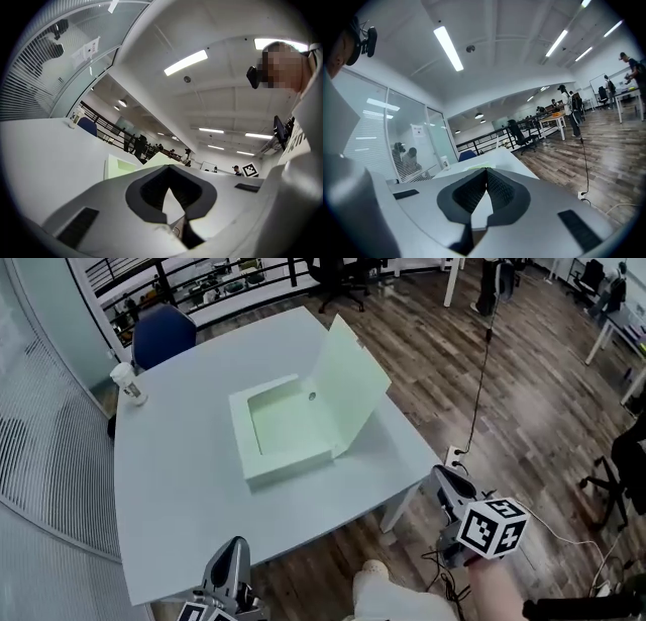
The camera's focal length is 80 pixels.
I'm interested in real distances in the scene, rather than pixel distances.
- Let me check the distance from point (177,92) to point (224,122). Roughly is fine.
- That's roughly 289 centimeters.
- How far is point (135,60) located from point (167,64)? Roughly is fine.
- Roughly 116 centimeters.
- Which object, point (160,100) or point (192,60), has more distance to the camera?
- Point (160,100) sits farther back.
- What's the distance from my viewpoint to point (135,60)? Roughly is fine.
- 214 centimeters from the camera.
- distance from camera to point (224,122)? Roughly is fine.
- Looks like 338 centimeters.
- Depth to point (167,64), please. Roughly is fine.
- Its depth is about 214 centimeters.
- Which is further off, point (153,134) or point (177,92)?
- Point (153,134) lies farther out.
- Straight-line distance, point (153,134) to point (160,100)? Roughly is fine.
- Close to 350 centimeters.
